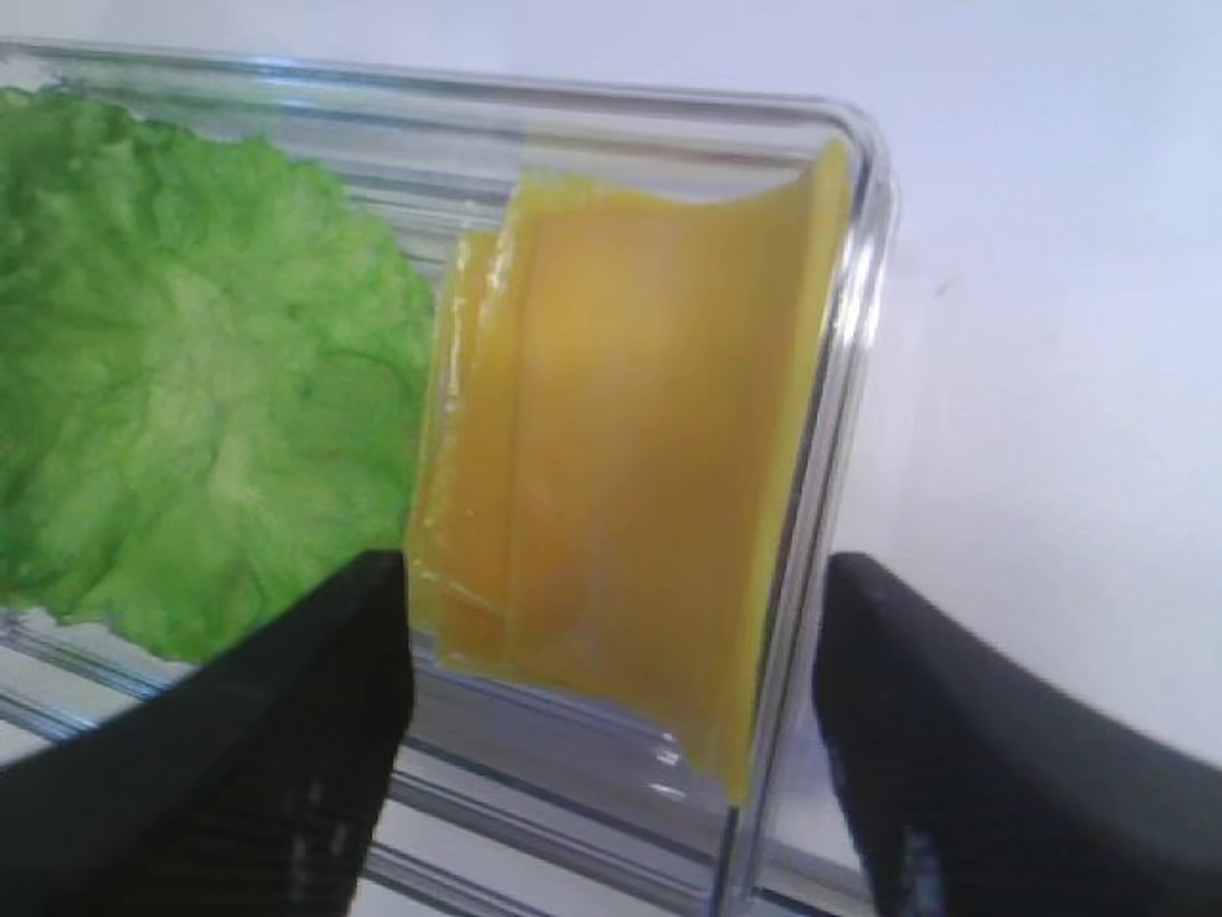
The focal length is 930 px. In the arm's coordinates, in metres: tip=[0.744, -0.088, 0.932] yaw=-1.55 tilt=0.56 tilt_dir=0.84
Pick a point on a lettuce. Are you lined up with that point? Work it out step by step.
Lettuce: at (214, 329)
Spot straight below the gripper: (690, 584)
Gap right in the picture ≈ -0.121 m
Gap up in the picture ≈ 0.048 m
Picture right, in the arm's axes = (cos(yaw), sin(yaw)) = (cos(-1.55), sin(-1.55)) = (0.021, -1.000)
Picture up, in the arm's axes = (-sin(yaw), cos(yaw)) = (1.000, 0.021)
Move = gap right · picture right + gap up · picture up = -0.121 · (0.021, -1.000) + 0.048 · (1.000, 0.021) = (0.045, 0.122) m
New position = tip + move = (0.744, -0.088) + (0.045, 0.122) = (0.789, 0.034) m
Length of the move = √(0.045² + 0.122²) = 0.130 m
Lined up (within 0.02 m)? 0.130 ≥ 0.02, so no
